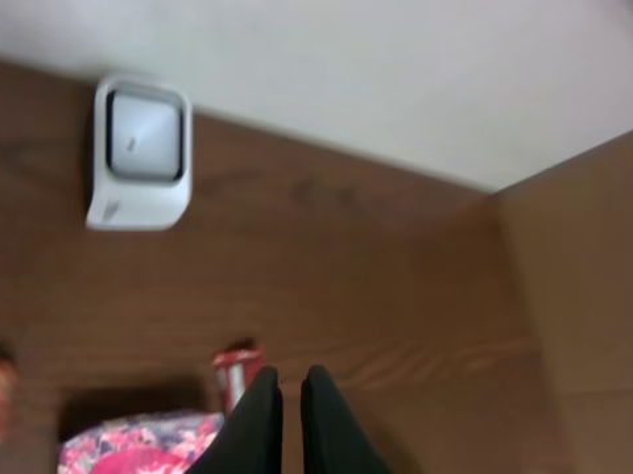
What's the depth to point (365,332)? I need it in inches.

The camera is 22.7 inches from point (365,332).

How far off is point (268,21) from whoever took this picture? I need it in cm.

Estimated at 40.2 centimeters.

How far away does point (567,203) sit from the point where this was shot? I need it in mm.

The camera is 841 millimeters from point (567,203).

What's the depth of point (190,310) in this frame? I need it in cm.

Roughly 43.3 centimeters from the viewpoint.

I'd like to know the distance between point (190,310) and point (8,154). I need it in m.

0.222 meters or so.

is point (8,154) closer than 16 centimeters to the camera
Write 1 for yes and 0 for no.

0

